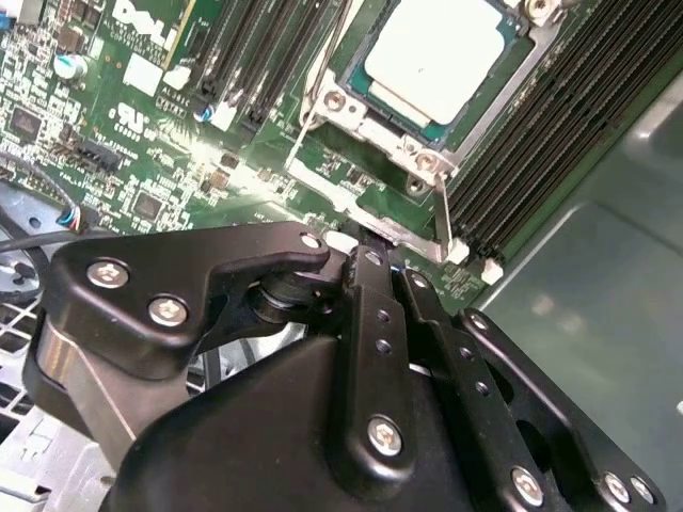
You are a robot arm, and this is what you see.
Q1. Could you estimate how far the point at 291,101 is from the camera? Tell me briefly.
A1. Depth: 0.178m.

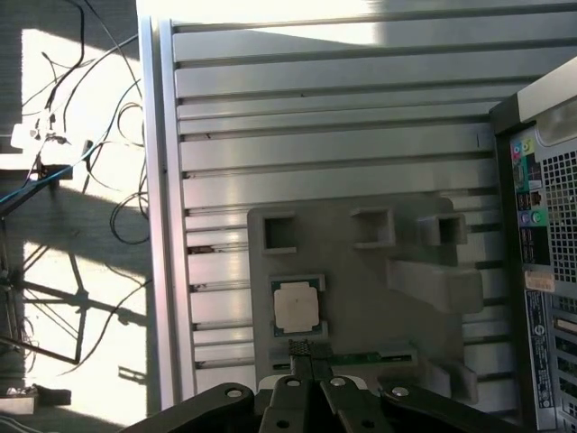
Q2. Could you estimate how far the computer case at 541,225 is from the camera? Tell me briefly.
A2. Depth: 0.332m.

